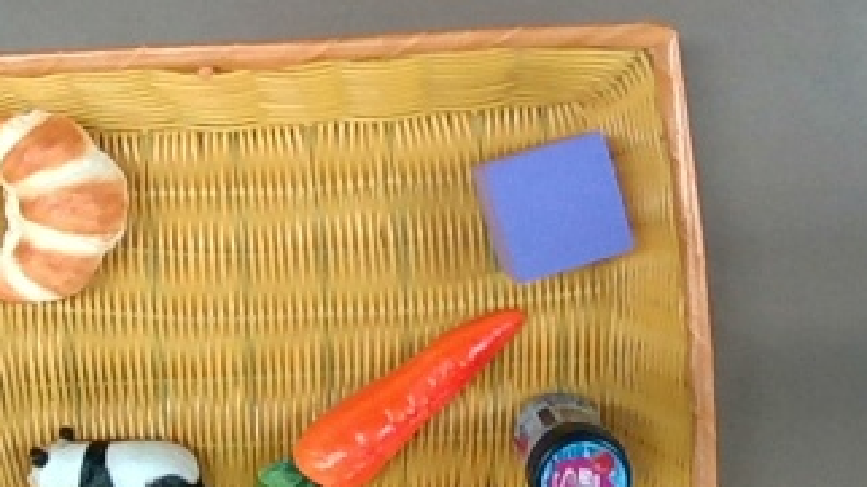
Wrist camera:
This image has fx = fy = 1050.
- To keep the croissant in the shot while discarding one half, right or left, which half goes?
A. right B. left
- A
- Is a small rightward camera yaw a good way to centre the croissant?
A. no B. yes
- A
